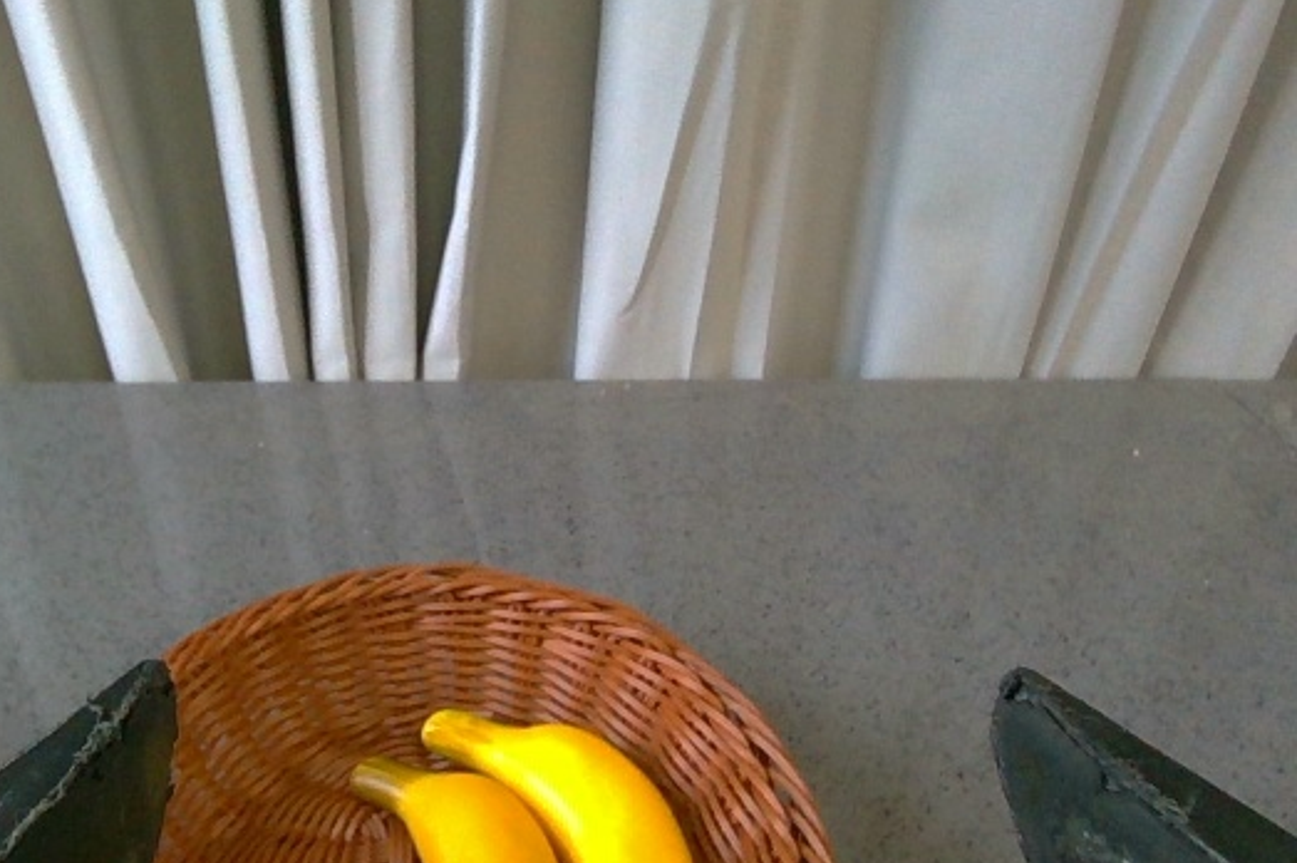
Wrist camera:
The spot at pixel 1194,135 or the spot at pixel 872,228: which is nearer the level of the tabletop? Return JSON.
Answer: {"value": "spot at pixel 872,228"}
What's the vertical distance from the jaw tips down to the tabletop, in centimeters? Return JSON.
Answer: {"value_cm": 23.0}
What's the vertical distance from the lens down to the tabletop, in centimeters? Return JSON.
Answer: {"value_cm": 30.4}
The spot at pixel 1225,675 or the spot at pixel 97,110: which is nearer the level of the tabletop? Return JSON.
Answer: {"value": "spot at pixel 1225,675"}
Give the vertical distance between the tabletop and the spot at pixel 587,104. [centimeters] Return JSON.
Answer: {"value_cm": 17.2}
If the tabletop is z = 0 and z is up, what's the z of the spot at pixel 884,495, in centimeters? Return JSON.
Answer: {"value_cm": 0.0}
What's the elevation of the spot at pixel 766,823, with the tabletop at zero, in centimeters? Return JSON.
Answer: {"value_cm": 6.1}
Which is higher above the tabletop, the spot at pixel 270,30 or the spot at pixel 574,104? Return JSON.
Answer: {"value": "spot at pixel 270,30"}
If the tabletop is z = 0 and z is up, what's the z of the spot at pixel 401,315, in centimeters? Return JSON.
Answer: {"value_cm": 4.9}
